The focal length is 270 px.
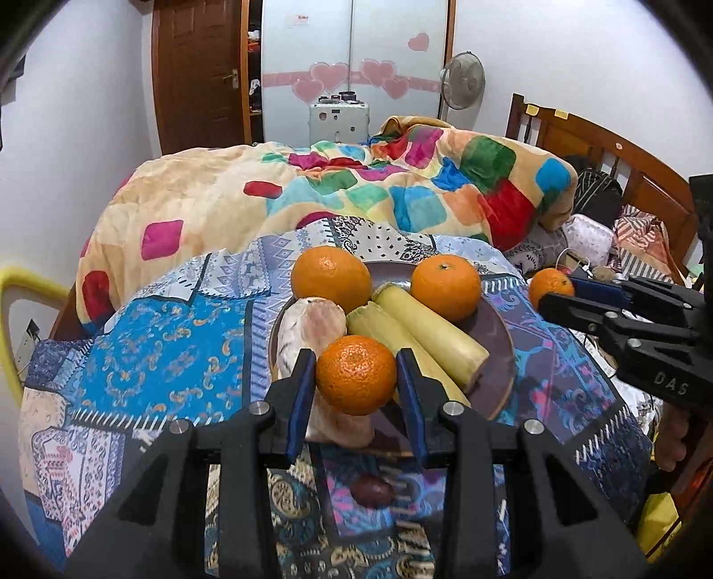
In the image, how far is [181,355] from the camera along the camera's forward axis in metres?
0.202

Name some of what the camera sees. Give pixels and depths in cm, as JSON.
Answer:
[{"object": "brown plate", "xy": [499, 339], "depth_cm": 20.6}, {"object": "small dark red fruit", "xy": [372, 490], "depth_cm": 12.6}, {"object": "patterned cloth", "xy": [156, 356], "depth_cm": 19.7}, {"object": "peeled pomelo segment", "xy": [312, 325], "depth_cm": 16.4}, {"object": "colourful quilt", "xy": [357, 192], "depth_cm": 54.6}]

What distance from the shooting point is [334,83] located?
1522 mm

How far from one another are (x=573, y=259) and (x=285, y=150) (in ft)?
3.457

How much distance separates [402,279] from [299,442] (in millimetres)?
219

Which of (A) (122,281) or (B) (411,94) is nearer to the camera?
(A) (122,281)

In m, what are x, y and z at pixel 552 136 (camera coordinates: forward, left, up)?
(0.994, -1.022, 0.791)

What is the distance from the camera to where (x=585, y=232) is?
654 mm

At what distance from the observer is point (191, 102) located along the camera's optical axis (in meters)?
1.648

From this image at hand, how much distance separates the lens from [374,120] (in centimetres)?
175.9

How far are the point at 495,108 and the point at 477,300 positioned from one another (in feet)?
5.960

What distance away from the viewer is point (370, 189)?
1.788 feet

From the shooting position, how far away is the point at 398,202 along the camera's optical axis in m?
0.526

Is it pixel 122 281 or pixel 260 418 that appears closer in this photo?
pixel 260 418

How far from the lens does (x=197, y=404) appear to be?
0.172 m

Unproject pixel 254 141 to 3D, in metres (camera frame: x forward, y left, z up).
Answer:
(1.683, 0.743, 1.051)

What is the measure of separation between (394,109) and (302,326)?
2100mm

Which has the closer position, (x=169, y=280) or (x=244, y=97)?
(x=169, y=280)
